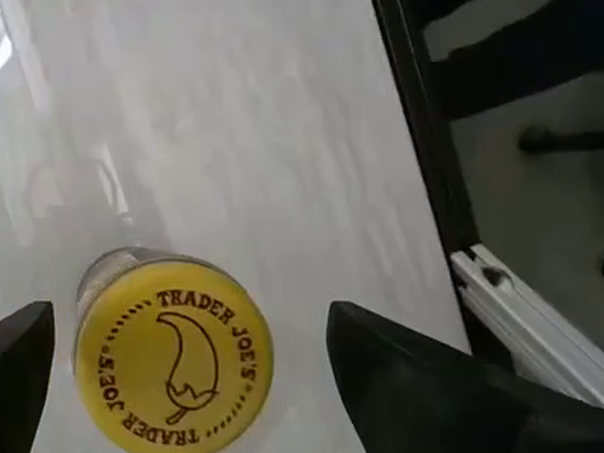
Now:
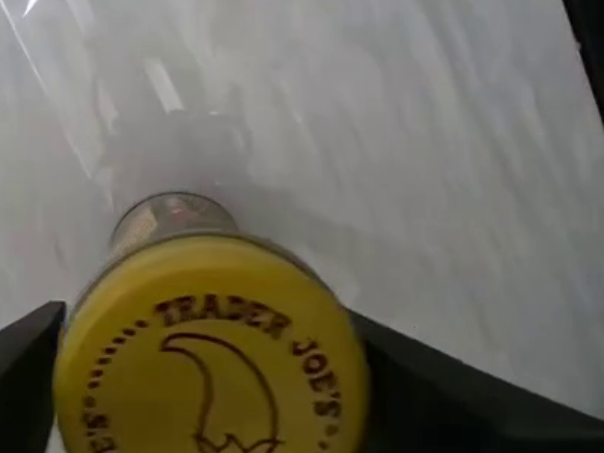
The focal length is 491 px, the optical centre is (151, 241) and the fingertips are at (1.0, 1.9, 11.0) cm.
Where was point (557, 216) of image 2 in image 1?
[413, 306]
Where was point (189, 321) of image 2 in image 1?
[176, 305]
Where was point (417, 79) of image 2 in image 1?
[321, 193]
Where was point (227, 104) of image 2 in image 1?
[165, 191]
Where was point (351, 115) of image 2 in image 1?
[270, 210]
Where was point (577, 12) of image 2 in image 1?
[427, 171]
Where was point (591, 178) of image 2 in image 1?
[434, 282]
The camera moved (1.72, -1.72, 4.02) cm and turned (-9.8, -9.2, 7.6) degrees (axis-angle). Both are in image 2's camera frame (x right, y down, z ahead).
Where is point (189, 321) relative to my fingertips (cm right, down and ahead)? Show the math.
Match in image 1: (176, 305)
Lens distortion: small
Corrected for the turn = (176, 305) rotated by (9.8, 9.2, -7.6) degrees = (259, 212)
Shift in y = 212 - 321 = -109 px
Pixels from centre = 212 - 241 = -29 px
Depth = (focal length * move down - pixels from centre * move ahead) / shift = (491 * (-1.72) - (-29) * 4.02) / (-109) = (-844.52 - (-116.58)) / (-109) = -727.94 / (-109) = 6.7 cm
Right of the camera = (x - centre x) * depth / focal length = (189 - 151) * 6.7 / 491 = 0.5 cm
Down from the camera = (y - centre y) * depth / focal length = (321 - 241) * 6.7 / 491 = 1.1 cm
Offset = (right, down, depth) - fingertips = (0.5, 1.1, 6.7) - (1.0, 1.9, 11.0) = (-0.5, -0.8, -4.3) cm
Would the fingertips close on that exact spot? no
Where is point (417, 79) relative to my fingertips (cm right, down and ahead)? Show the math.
Match in image 1: (321, 193)
Lens distortion: small, but the shift is too small to rely on once the turn is undone
Depth: about 17.1 cm
Right of the camera = (x - centre x) * depth / focal length = (417 - 151) * 17.1 / 491 = 9.3 cm
Down from the camera = (y - centre y) * depth / focal length = (79 - 241) * 17.1 / 491 = -5.6 cm
Offset = (right, down, depth) - fingertips = (9.3, -5.6, 17.1) - (1.0, 1.9, 11.0) = (8.3, -7.5, 6.1) cm
Would the fingertips close on that exact spot? no
